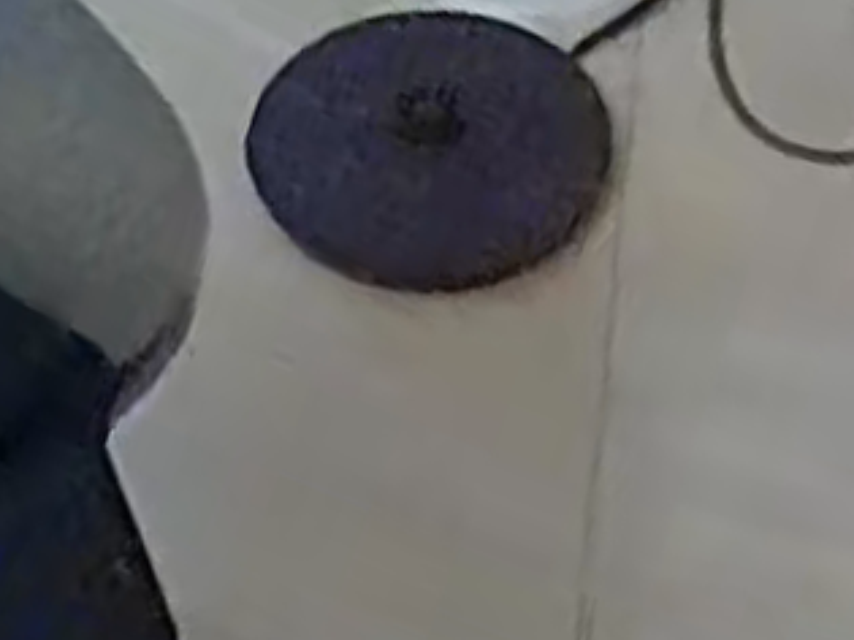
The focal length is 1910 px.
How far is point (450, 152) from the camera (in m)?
0.86
